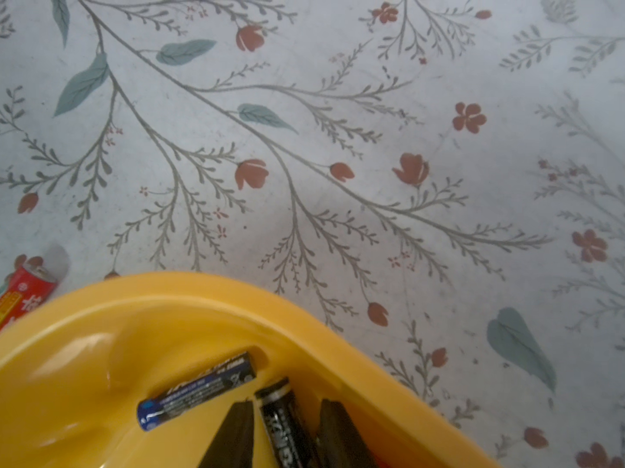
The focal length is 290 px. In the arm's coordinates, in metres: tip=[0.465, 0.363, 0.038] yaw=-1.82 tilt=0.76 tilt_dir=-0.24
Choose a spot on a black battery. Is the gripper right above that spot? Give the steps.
Black battery: at (283, 432)
Going straight down, the gripper lands at: (287, 416)
Error right in the picture ≈ -0.001 m
Error up in the picture ≈ -0.004 m
Picture right, in the arm's axes = (cos(yaw), sin(yaw)) = (cos(-1.82), sin(-1.82)) = (-0.247, -0.969)
Picture up, in the arm's axes = (-sin(yaw), cos(yaw)) = (0.969, -0.247)
Move = error right × picture right + error up × picture up = -0.001 × (-0.247, -0.969) + (-0.004) × (0.969, -0.247) = (-0.004, 0.002) m
Goal = tip + move = (0.465, 0.363) + (-0.004, 0.002) = (0.461, 0.365) m
Distance to move = √((-0.004)² + 0.002²) = 0.004 m
Lined up (within 0.02 m)? 0.004 < 0.02, so yes
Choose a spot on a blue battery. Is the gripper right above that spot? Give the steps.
Blue battery: at (197, 391)
Going straight down, the gripper lands at: (287, 416)
Error right in the picture ≈ -0.033 m
Error up in the picture ≈ 0.007 m
Picture right, in the arm's axes = (cos(yaw), sin(yaw)) = (cos(-1.82), sin(-1.82)) = (-0.247, -0.969)
Picture up, in the arm's axes = (-sin(yaw), cos(yaw)) = (0.969, -0.247)
Move = error right × picture right + error up × picture up = -0.033 × (-0.247, -0.969) + 0.007 × (0.969, -0.247) = (0.015, 0.030) m
Goal = tip + move = (0.465, 0.363) + (0.015, 0.030) = (0.480, 0.393) m
Distance to move = √(0.015² + 0.030²) = 0.034 m
Lined up (within 0.02 m)? 0.034 ≥ 0.02, so no
